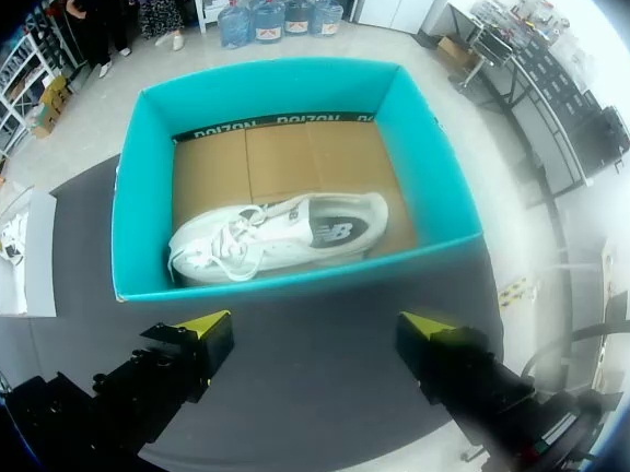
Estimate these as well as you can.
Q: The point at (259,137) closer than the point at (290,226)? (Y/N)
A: N
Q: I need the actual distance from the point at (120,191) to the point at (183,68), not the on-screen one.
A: 201.1 cm
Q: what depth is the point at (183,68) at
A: 133.3 cm
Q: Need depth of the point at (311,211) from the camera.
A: 26.6 cm
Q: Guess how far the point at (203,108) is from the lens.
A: 29.6 cm
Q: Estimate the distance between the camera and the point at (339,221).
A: 29.9 cm
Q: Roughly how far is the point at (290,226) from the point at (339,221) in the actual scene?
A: 8.6 cm
